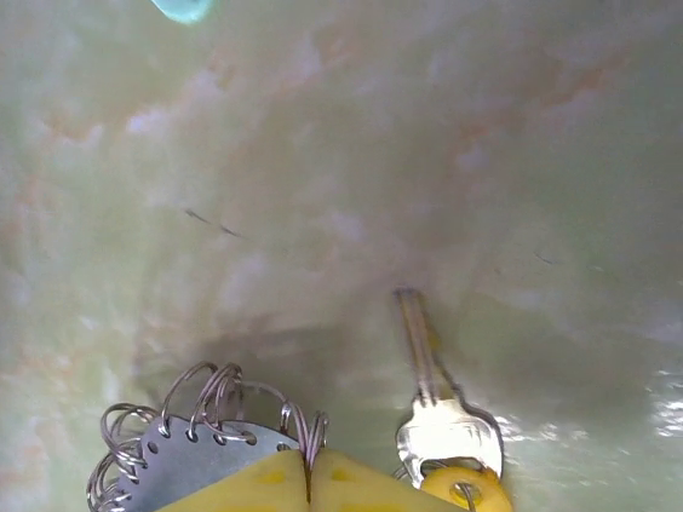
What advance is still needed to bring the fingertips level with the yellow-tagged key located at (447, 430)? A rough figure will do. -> That'd be 2 centimetres.
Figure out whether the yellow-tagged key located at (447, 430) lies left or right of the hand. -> That's right.
